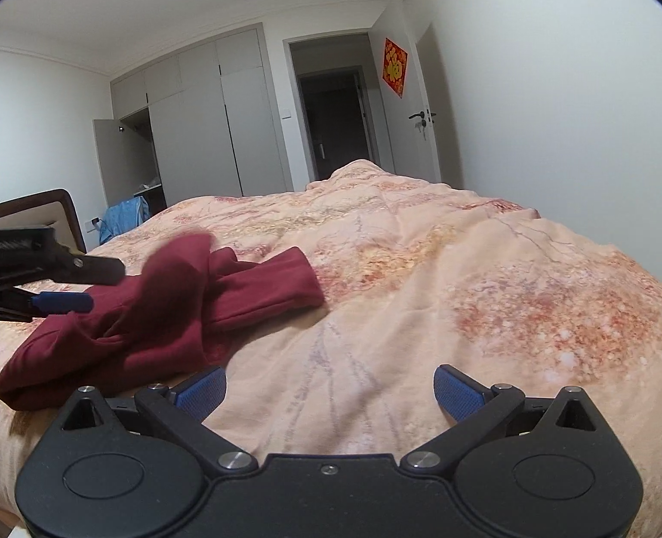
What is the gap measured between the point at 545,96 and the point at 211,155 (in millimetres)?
2840

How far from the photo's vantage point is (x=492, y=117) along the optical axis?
1.816 metres

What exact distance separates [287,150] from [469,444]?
10.343 ft

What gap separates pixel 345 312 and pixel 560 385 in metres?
0.173

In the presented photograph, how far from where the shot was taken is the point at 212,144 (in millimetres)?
2871

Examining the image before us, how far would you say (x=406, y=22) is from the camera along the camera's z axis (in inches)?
73.32

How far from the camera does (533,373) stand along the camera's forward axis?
5.56 inches

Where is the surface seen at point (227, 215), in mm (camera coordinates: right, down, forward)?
(-425, -226, 1274)

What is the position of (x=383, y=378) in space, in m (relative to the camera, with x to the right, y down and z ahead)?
(0.029, 0.060, 0.169)

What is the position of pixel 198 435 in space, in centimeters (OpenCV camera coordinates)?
(-3.1, 3.8, 6.3)

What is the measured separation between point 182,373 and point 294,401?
8.7 cm

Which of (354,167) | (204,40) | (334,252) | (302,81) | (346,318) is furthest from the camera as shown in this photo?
(302,81)

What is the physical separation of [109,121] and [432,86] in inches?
131.28

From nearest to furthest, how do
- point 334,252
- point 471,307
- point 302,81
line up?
point 471,307, point 334,252, point 302,81

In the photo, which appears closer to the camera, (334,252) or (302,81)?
(334,252)

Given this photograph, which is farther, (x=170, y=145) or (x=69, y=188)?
(x=170, y=145)

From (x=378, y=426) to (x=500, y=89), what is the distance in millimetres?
2190

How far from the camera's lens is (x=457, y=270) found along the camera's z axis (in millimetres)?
264

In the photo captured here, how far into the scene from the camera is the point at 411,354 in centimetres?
18.6

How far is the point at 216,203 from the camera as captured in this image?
5.769 ft

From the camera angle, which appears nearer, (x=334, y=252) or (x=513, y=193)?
(x=334, y=252)

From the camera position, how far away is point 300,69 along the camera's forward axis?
367.4 centimetres

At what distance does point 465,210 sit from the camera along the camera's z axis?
475 mm
